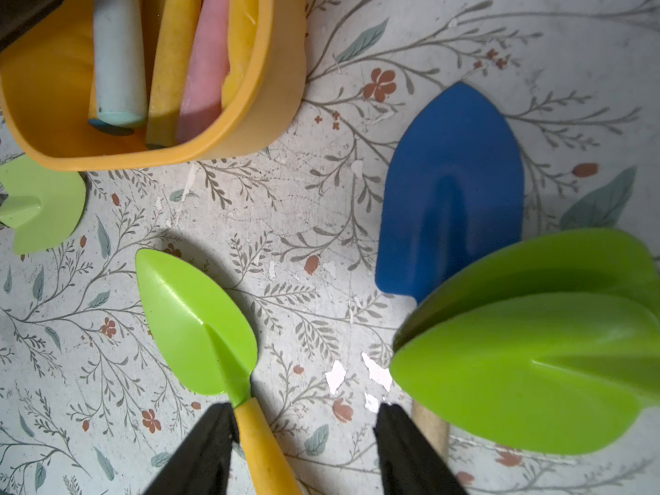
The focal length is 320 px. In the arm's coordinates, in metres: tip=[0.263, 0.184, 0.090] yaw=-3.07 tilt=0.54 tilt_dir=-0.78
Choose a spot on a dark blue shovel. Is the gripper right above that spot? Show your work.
Dark blue shovel: pixel (451, 189)
Going straight down, the gripper lands at: (366, 329)
Gap right in the picture ~ 0.040 m
Gap up in the picture ~ 0.070 m
Picture right, in the arm's axes = (cos(yaw), sin(yaw)) = (cos(-3.07), sin(-3.07)) = (-0.997, -0.072)
Picture up, in the arm's axes = (-sin(yaw), cos(yaw)) = (0.072, -0.997)
Move = gap right * picture right + gap up * picture up = 0.040 * (-0.997, -0.072) + 0.070 * (0.072, -0.997) = (-0.035, -0.073) m
Goal = tip + move = (0.263, 0.184) + (-0.035, -0.073) = (0.228, 0.111) m
Distance to move = sqrt((-0.035)**2 + (-0.073)**2) = 0.081 m
Lined up (within 0.02 m)? 0.081 >= 0.02, so no
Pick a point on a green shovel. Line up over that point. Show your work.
Green shovel: pixel (193, 320)
Going straight down, the gripper lands at: (366, 329)
Gap right in the picture ~ -0.115 m
Gap up in the picture ~ -0.007 m (as if seen from straight overhead; perspective puts the point's pixel above the landing spot)
Picture right, in the arm's axes = (cos(yaw), sin(yaw)) = (cos(-3.07), sin(-3.07)) = (-0.997, -0.072)
Picture up, in the arm's axes = (-sin(yaw), cos(yaw)) = (0.072, -0.997)
Move = gap right * picture right + gap up * picture up = -0.115 * (-0.997, -0.072) + (-0.007) * (0.072, -0.997) = (0.114, 0.015) m
Goal = tip + move = (0.263, 0.184) + (0.114, 0.015) = (0.377, 0.199) m
Distance to move = sqrt(0.114**2 + 0.015**2) = 0.115 m
Lined up before the move (within 0.02 m)? 0.115 >= 0.02, so no
